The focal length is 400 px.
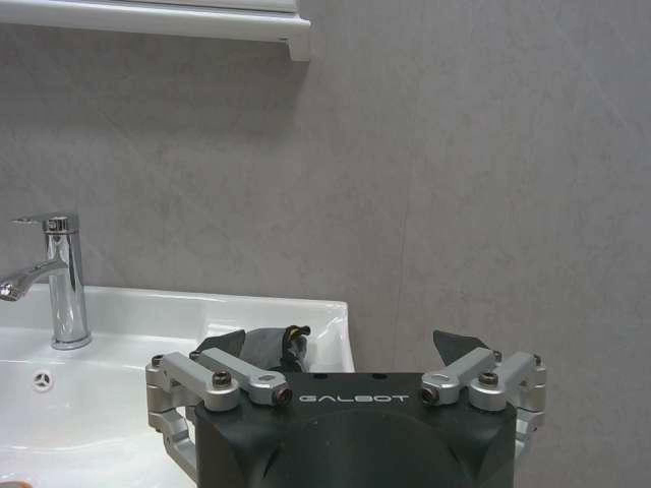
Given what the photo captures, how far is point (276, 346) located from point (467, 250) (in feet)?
1.146

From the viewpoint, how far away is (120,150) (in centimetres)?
59.9

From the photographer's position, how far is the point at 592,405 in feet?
2.213

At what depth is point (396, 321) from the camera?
649mm

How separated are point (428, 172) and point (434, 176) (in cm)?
1.2

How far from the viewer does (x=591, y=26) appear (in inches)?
23.03

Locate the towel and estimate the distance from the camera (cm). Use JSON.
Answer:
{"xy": [273, 345], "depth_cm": 47.1}

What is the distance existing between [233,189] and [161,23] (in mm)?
234

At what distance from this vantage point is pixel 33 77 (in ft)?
1.906

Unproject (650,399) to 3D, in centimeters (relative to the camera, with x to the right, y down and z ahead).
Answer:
(56.4, 26.1, 67.3)

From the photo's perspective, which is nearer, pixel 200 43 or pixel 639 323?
pixel 200 43

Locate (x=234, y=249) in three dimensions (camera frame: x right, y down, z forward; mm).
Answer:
(-136, 4, 625)

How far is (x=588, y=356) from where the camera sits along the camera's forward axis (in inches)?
26.03

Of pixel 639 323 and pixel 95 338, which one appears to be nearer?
pixel 95 338

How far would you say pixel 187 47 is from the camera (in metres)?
0.579

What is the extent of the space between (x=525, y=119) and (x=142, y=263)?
0.636 metres

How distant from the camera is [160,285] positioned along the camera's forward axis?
0.631 metres

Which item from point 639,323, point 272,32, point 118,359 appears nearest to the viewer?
point 272,32
